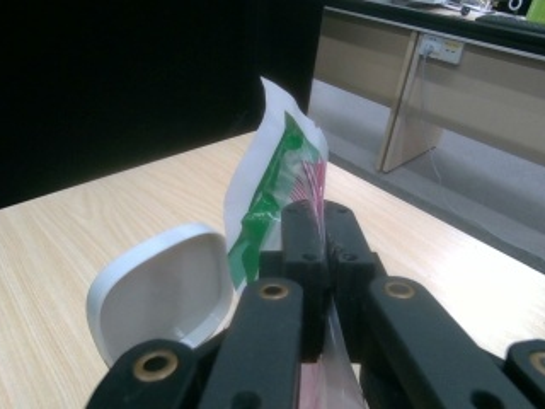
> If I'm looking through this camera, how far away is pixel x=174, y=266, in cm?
17.1 cm
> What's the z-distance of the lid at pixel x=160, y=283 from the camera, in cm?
17.0 cm
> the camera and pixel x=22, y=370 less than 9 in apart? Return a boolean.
False
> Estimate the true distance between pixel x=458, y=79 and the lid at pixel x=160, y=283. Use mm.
1699 mm
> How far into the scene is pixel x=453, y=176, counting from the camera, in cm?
207.5 cm
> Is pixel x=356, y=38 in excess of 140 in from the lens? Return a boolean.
False
